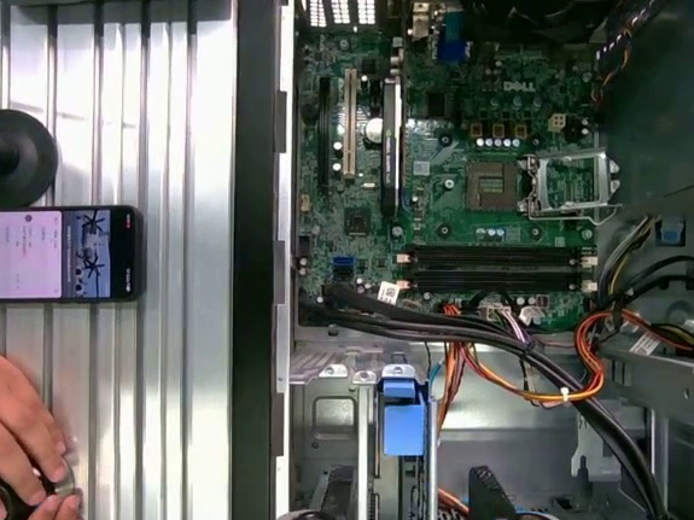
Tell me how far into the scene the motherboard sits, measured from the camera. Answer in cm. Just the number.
39.2
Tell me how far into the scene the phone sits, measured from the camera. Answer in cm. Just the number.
39.0
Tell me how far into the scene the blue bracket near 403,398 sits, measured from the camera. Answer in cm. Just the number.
25.4
